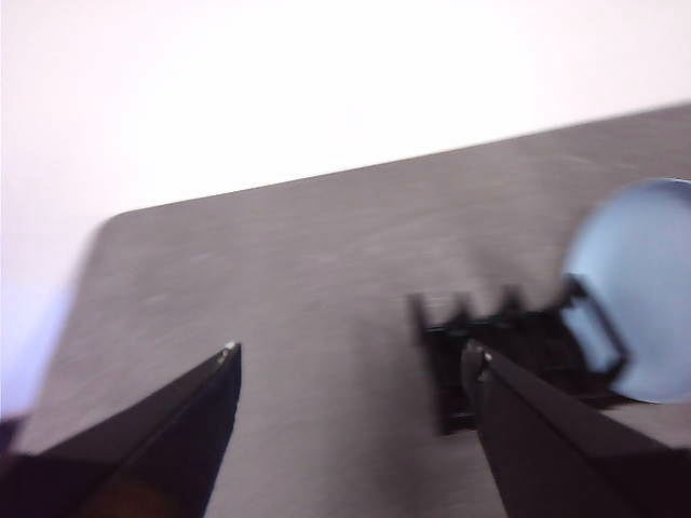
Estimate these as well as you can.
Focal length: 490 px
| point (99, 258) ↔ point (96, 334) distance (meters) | 0.16 |
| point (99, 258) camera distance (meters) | 0.76 |
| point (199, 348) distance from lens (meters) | 0.61 |
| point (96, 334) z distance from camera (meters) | 0.65 |
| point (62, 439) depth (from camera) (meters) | 0.54 |
